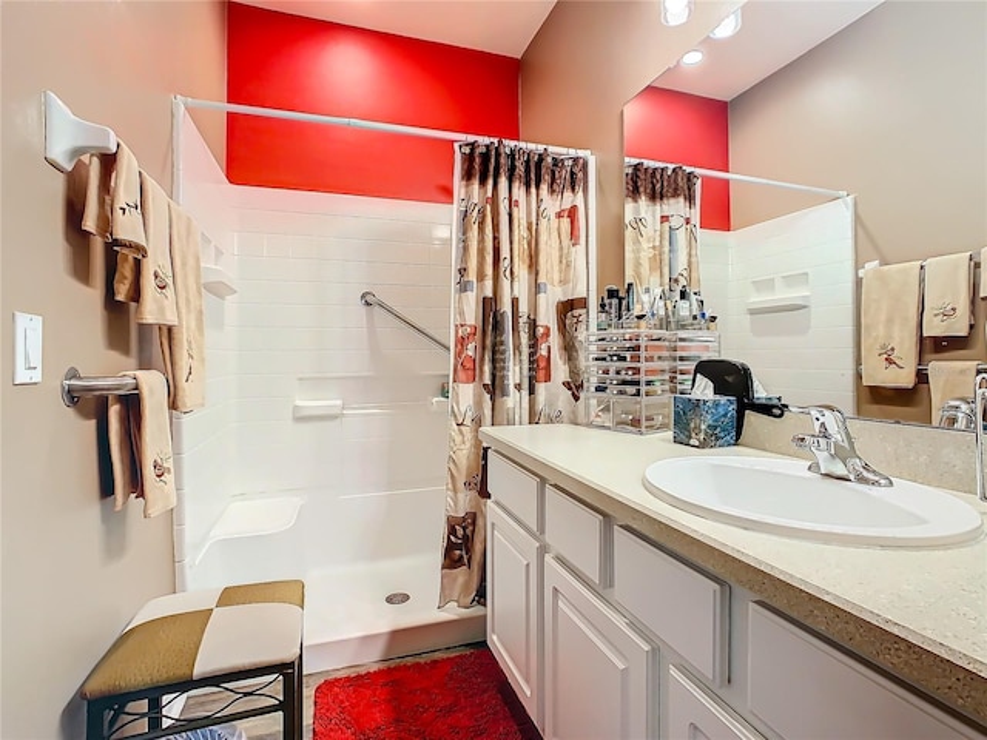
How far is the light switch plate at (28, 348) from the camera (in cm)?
82.5
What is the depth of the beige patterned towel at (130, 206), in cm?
101.3
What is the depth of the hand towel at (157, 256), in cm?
112.5
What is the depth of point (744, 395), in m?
1.348
